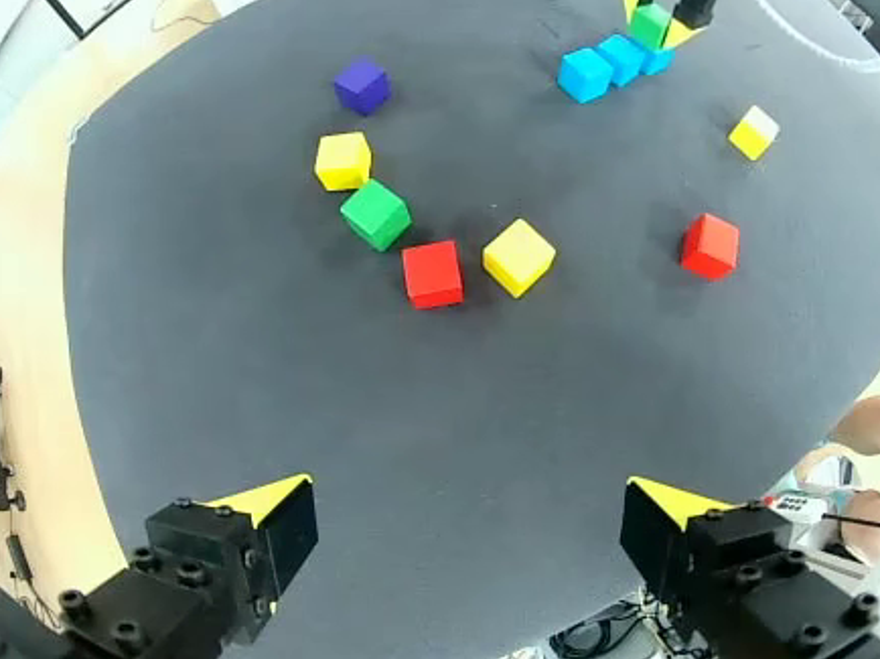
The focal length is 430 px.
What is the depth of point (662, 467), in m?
0.239
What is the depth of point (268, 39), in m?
0.335
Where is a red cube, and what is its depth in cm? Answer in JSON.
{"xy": [432, 272], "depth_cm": 24.0}
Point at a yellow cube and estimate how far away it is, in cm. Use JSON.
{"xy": [518, 256], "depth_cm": 24.0}
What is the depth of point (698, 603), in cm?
6.2
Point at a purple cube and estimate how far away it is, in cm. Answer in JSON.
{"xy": [363, 84], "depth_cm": 27.6}
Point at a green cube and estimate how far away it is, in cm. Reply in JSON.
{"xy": [374, 211], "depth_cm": 25.0}
